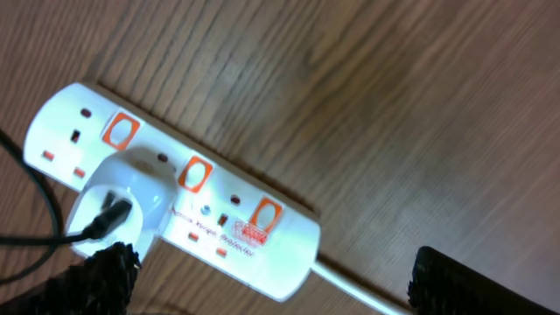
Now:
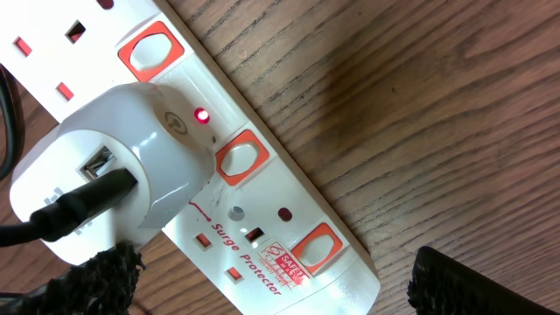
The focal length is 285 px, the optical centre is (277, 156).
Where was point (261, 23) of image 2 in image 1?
[182, 89]
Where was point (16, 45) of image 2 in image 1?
[45, 155]
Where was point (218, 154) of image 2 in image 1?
[180, 177]
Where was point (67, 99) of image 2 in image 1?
[82, 176]
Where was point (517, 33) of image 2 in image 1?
[333, 41]
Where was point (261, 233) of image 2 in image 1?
[226, 217]
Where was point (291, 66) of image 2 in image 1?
[210, 107]
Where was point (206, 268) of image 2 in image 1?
[202, 253]
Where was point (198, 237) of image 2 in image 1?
[189, 235]
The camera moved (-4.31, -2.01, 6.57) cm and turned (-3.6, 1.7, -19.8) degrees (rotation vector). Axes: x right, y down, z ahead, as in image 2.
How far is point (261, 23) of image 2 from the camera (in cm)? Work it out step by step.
In image 1: (182, 89)
Lens distortion: small
Without the rotation = (182, 89) rotated by (3.6, -1.7, 19.8) degrees = (203, 39)
Shift in x = 203 − 261 = -58 px
Pixels from centre = 203 − 277 = -74 px
Depth = (focal length × move right − pixels from centre × move ahead) / shift = (285 × (-4.31) − (-74) × 6.57) / (-58) = (-1228.35 − (-486.18)) / (-58) = -742.17 / (-58) = 12.8 cm
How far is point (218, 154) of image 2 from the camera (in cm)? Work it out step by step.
In image 1: (180, 177)
Lens distortion: small
Without the rotation = (180, 177) rotated by (3.6, -1.7, 19.8) degrees = (172, 124)
Shift in x = 172 − 218 = -46 px
Pixels from centre = 172 − 277 = -105 px
Depth = (focal length × move right − pixels from centre × move ahead) / shift = (285 × (-4.31) − (-105) × 6.57) / (-46) = (-1228.35 − (-689.85)) / (-46) = -538.5 / (-46) = 11.7 cm
